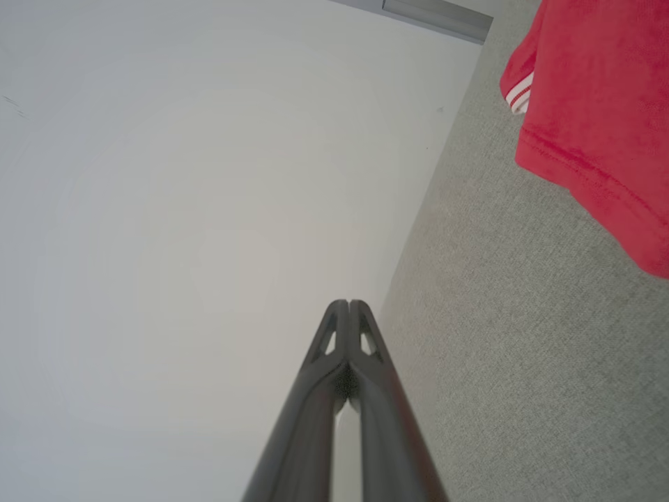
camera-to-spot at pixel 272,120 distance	21.7 inches
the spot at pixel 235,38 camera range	19.4 inches
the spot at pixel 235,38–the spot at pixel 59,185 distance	14.9 inches
